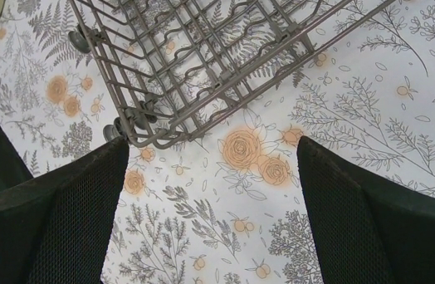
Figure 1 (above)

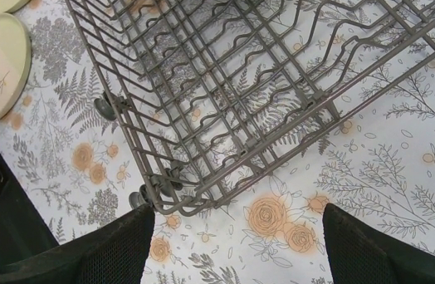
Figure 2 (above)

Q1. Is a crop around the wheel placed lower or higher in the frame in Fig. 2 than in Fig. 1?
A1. lower

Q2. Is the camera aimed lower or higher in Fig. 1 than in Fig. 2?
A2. lower

